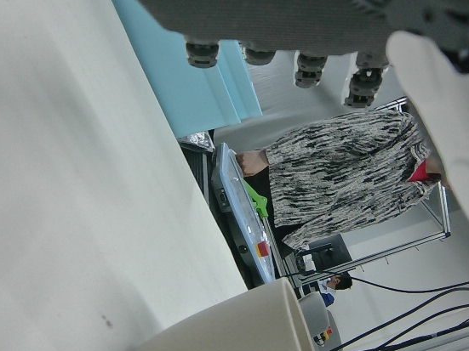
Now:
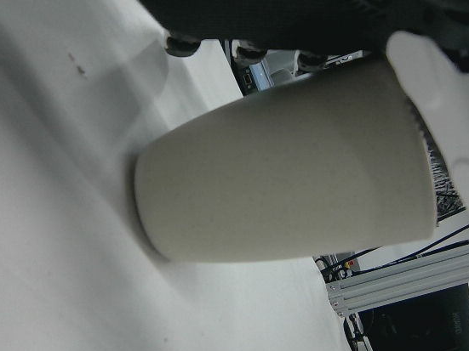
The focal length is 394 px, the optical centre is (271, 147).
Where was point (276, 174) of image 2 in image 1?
out of view
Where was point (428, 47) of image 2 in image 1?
on the gripper
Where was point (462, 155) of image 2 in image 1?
on the gripper
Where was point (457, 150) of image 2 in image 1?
on the gripper
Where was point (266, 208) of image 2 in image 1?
out of view
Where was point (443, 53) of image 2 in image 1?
on the gripper
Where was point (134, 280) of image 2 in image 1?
out of view
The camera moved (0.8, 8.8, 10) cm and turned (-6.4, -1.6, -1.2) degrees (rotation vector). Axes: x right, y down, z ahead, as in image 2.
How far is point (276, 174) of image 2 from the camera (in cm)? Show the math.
Same point in image 1: out of view, so can't triangulate
Depth ~ 11.8 cm
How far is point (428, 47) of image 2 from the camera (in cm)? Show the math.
Same point in image 1: it moves with the camera, so can't triangulate
Depth ~ 7.2 cm
